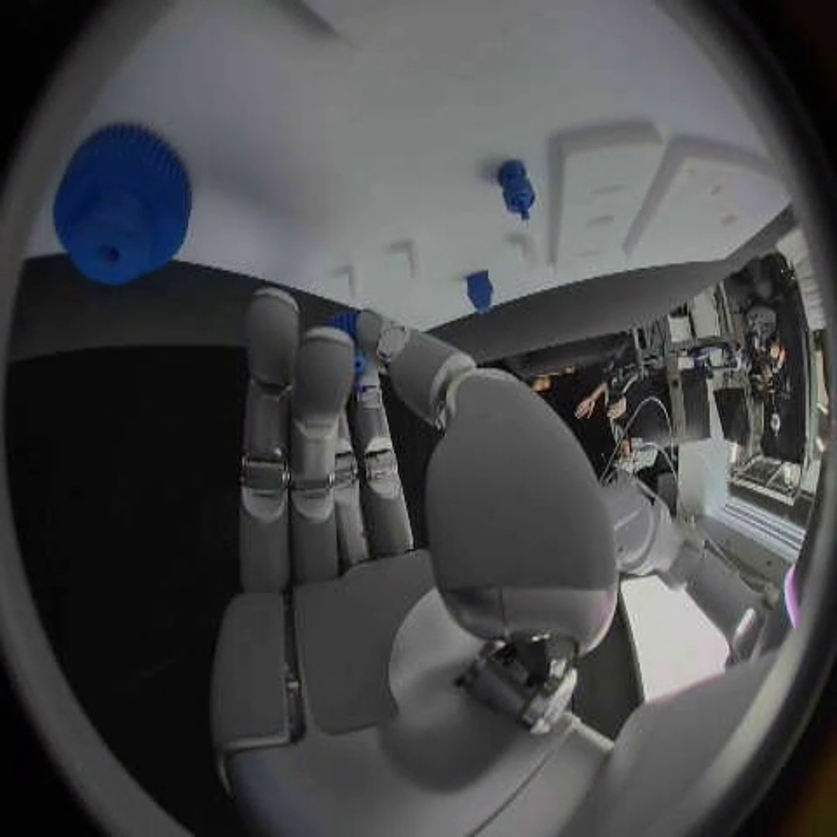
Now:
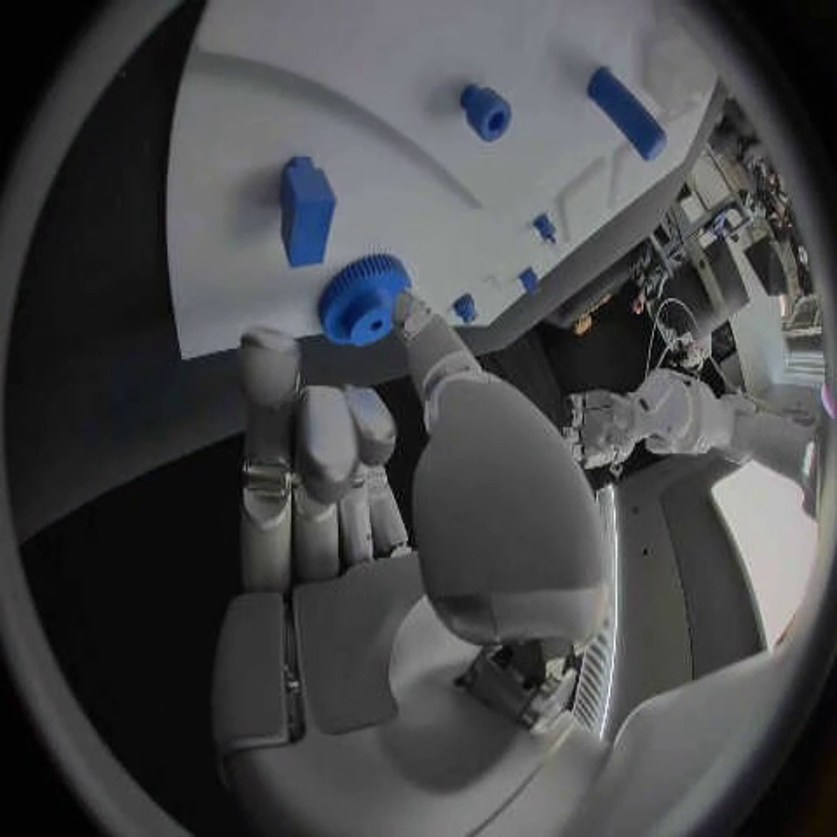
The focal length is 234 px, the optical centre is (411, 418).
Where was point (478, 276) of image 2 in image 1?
[381, 234]
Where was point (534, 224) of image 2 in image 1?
[498, 175]
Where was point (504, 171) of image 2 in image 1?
out of view
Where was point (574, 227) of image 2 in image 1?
[565, 241]
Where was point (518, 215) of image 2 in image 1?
[461, 125]
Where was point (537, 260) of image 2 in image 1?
[500, 266]
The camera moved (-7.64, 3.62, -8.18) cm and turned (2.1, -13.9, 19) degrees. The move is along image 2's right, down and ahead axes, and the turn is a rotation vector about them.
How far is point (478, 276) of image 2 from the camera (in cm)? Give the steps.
In image 1: (381, 234)
Lens distortion: too large to triangulate
Depth by eye ≈ 20.0 cm
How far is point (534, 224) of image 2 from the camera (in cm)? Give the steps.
In image 1: (498, 175)
Lens distortion: too large to triangulate
Depth by eye ≈ 15.7 cm
